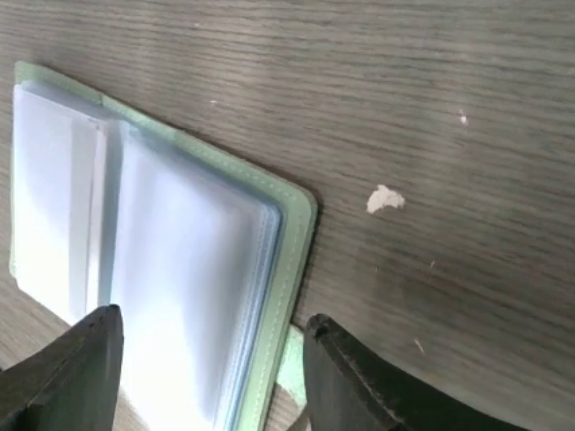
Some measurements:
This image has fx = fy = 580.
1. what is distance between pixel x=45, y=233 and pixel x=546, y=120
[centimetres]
19.1
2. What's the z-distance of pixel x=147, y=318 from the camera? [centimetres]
20.3
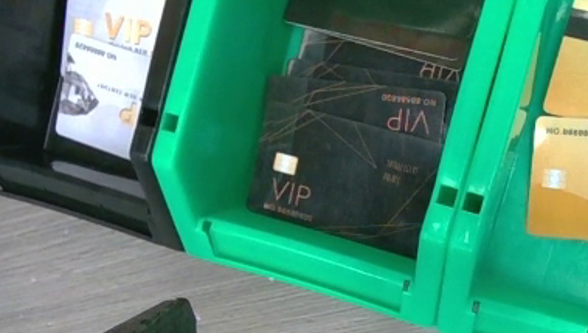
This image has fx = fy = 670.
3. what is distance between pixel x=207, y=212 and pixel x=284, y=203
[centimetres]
3.9
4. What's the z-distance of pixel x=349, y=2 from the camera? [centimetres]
32.4
